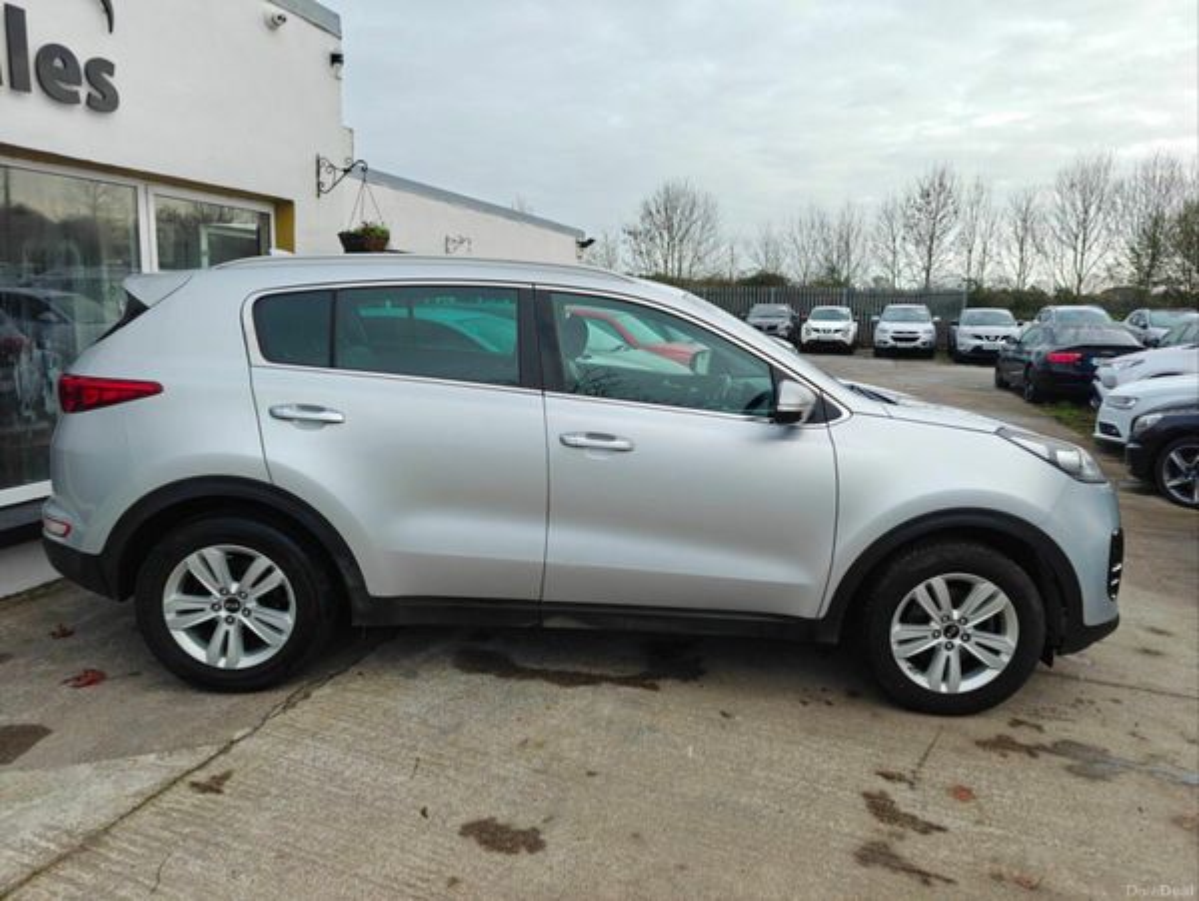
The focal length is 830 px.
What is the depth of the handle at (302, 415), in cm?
290.8
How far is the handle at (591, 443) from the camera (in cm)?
292.1
